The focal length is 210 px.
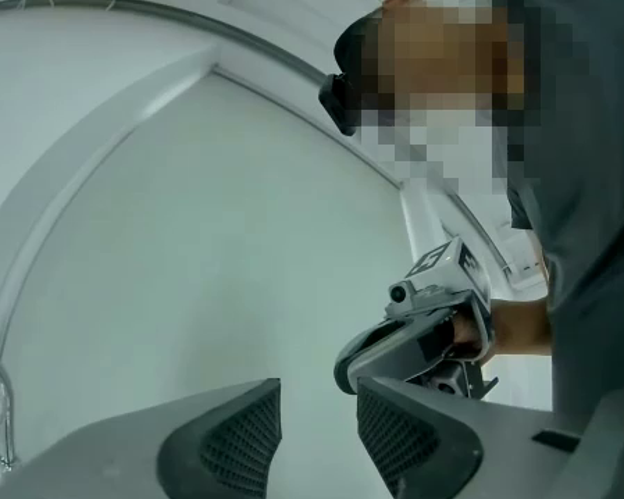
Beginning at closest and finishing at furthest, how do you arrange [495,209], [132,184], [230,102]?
1. [132,184]
2. [230,102]
3. [495,209]

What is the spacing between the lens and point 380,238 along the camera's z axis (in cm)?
111.1

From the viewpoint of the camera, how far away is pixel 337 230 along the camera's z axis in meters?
0.94

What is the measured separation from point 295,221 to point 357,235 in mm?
341

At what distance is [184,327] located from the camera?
460 mm

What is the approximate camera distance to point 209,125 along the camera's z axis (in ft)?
2.65

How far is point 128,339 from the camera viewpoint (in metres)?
0.37

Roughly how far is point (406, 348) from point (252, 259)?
1.936 ft

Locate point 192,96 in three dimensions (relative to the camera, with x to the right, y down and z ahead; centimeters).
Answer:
(-56.3, -75.0, 83.4)

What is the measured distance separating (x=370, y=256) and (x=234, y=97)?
1.10 metres

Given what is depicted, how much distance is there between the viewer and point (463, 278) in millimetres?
159

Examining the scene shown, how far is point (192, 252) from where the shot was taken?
1.831 feet

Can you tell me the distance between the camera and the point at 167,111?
0.72 metres

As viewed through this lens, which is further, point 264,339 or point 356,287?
point 356,287

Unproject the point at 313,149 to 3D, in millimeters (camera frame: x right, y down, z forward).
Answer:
(7, -560, 1136)

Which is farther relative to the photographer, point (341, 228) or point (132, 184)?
point (341, 228)

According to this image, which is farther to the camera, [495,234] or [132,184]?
[495,234]

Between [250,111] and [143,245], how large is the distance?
34.86 inches

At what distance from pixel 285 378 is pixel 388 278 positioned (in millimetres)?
693

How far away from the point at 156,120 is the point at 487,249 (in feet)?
10.57

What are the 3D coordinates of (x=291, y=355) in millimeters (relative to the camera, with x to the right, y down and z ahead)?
(-63, 316, 578)

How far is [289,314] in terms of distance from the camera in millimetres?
637

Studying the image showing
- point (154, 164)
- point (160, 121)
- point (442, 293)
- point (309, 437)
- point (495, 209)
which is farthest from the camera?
point (495, 209)
